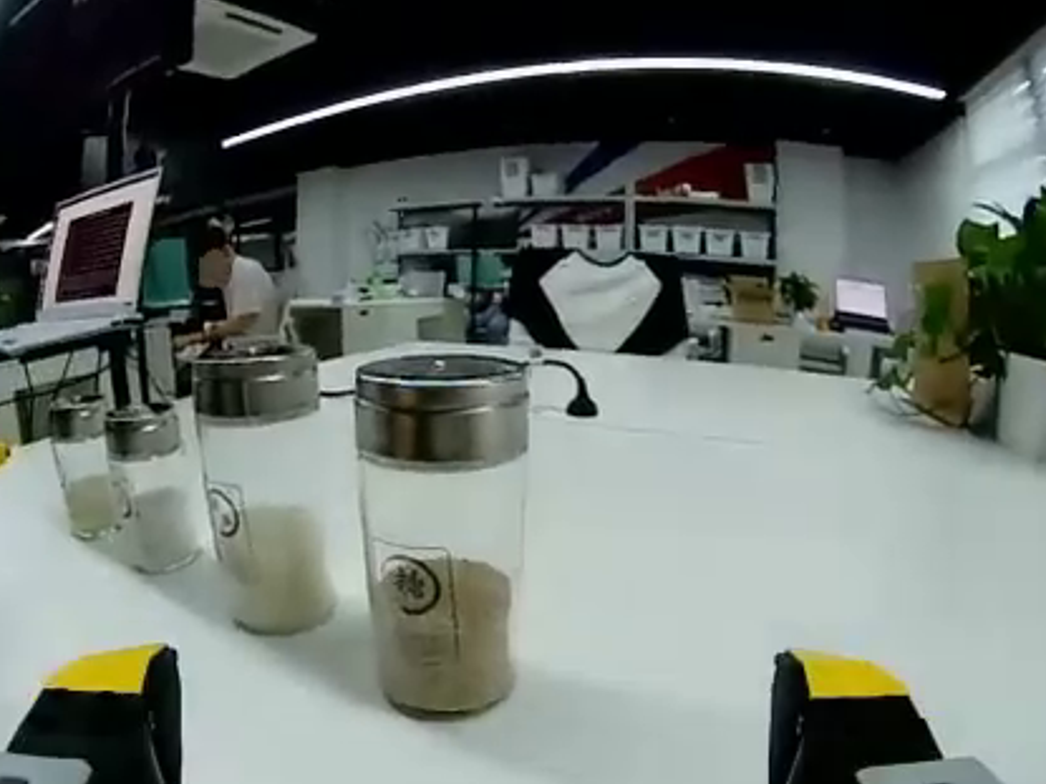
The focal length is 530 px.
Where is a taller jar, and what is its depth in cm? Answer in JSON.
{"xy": [439, 417], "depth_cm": 14.1}
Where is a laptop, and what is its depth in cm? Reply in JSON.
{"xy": [104, 228], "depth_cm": 69.4}
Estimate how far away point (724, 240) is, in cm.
430.2
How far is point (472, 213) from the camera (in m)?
4.03
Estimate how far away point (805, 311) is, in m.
2.70
